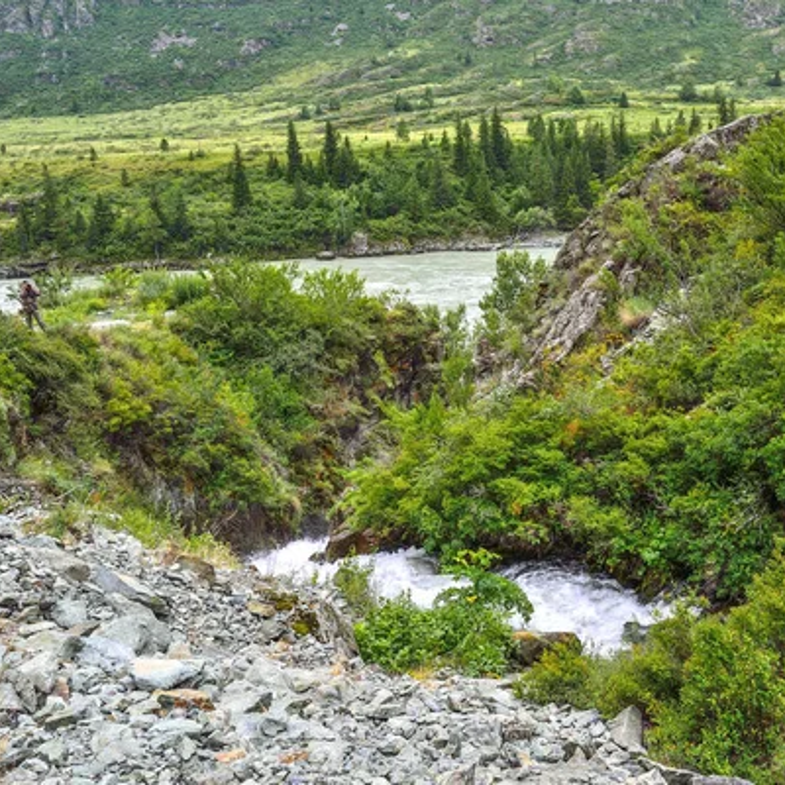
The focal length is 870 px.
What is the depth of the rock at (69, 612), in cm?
813.3
